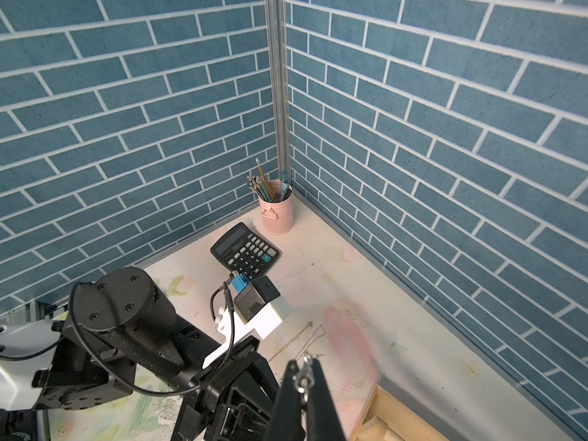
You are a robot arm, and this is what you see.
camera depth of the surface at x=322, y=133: 643 mm
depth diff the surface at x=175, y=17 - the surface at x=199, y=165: -197 mm
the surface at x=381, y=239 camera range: 633 mm
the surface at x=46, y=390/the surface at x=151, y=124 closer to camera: The surface at x=46, y=390
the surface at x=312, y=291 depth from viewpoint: 607 mm
